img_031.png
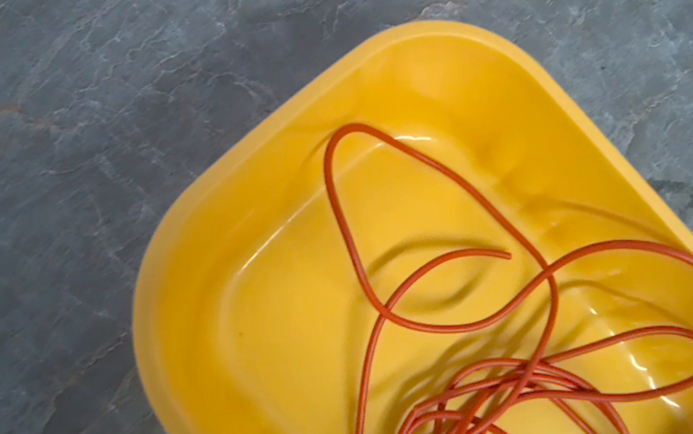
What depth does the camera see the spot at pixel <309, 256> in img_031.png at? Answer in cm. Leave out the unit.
21.1
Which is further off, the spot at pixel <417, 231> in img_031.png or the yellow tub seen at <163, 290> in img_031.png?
spot at pixel <417, 231> in img_031.png
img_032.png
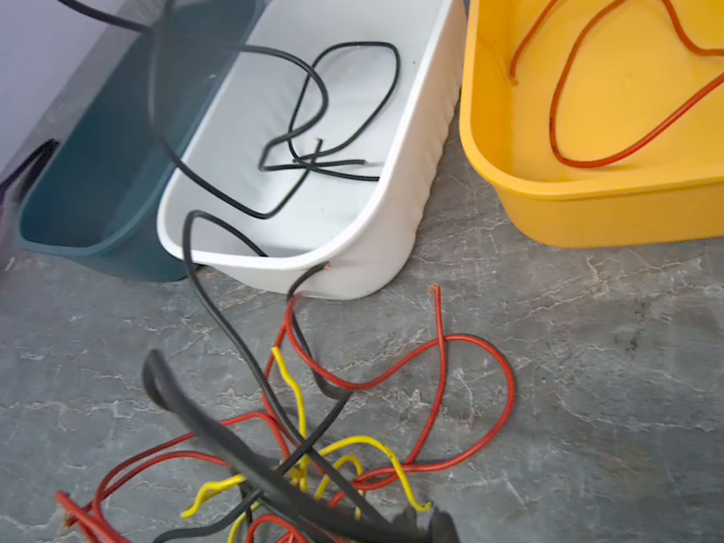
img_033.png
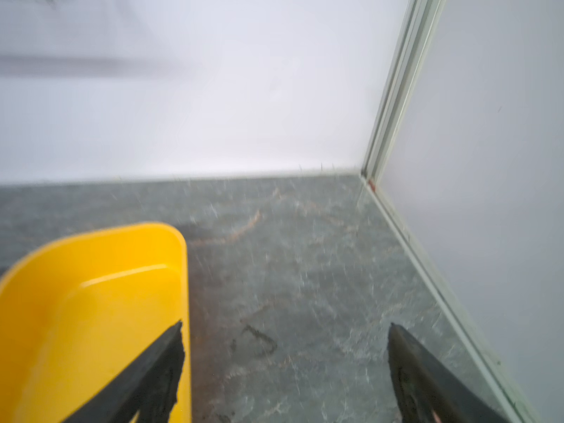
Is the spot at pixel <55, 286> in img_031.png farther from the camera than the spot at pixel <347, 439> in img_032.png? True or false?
false
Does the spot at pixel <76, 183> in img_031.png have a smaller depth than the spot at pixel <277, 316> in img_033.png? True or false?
true
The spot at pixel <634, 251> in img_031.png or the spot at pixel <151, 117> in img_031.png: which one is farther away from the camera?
spot at pixel <151, 117> in img_031.png
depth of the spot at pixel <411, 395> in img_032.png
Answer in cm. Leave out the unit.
23.1
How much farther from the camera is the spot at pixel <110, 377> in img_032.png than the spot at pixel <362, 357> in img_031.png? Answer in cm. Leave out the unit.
14.8
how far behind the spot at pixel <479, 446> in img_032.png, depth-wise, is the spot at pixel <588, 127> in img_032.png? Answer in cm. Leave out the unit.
4.7
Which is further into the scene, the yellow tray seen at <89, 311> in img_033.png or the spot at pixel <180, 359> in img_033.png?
yellow tray seen at <89, 311> in img_033.png
